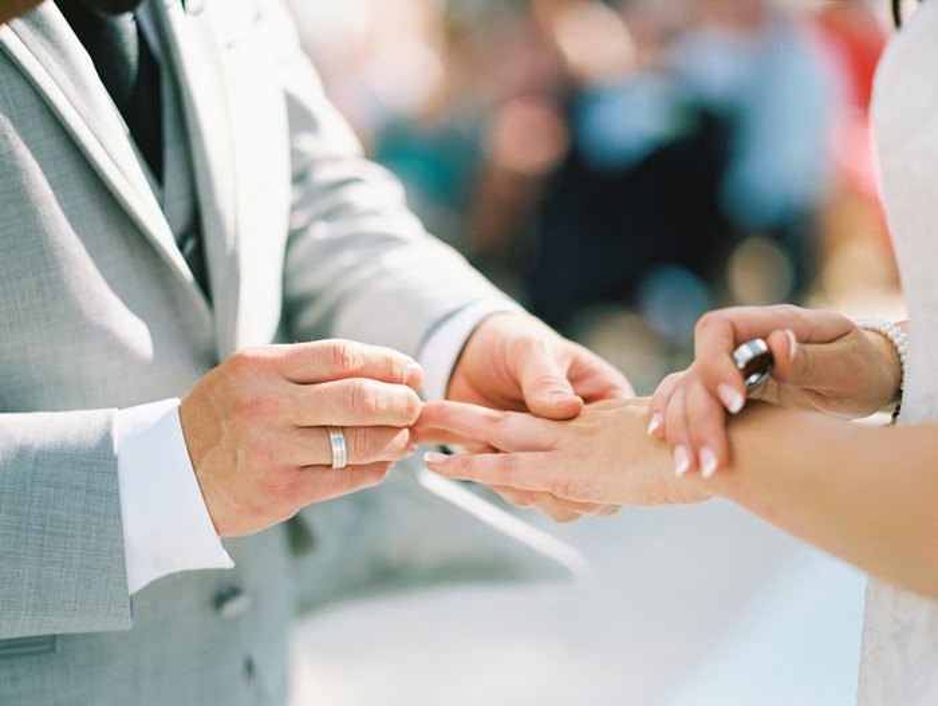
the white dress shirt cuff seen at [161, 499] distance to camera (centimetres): 67.3
